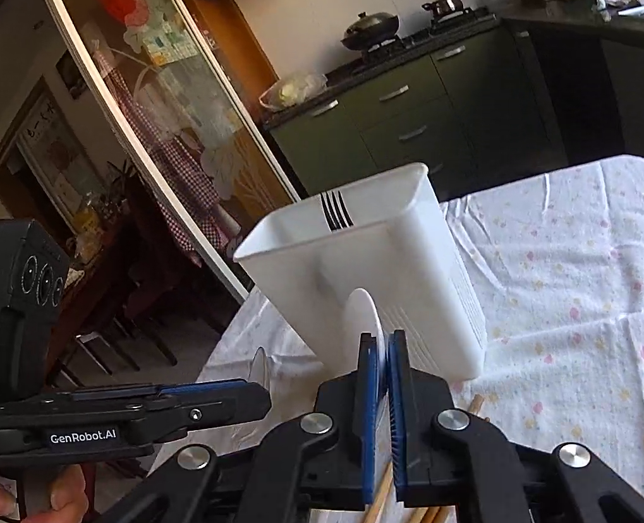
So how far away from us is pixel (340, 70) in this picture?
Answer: Approx. 2.0 m
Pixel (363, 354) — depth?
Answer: Approx. 0.1 m
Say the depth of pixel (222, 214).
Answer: Approx. 1.4 m
